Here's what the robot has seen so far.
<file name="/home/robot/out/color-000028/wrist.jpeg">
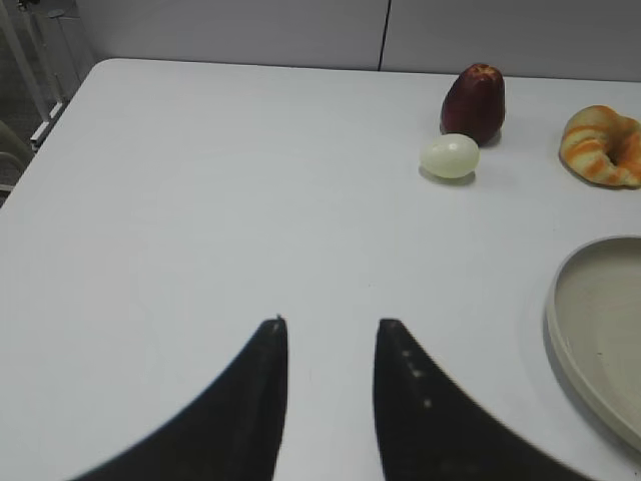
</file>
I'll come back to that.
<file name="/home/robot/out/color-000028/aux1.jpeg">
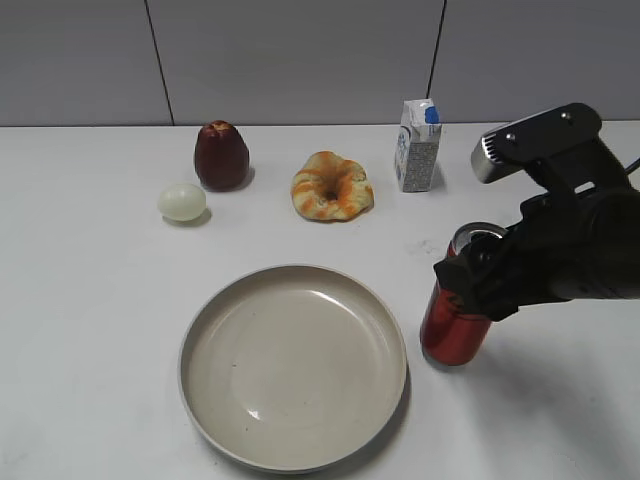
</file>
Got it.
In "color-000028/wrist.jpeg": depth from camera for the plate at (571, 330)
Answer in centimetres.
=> Approximately 36.9 centimeters
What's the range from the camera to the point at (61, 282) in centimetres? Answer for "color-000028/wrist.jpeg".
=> Approximately 39.7 centimeters
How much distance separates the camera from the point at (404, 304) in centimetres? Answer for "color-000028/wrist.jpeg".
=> Approximately 39.0 centimeters
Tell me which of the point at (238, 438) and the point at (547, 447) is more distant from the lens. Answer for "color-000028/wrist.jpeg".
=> The point at (547, 447)
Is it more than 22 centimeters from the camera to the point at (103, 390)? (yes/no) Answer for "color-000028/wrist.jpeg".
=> Yes
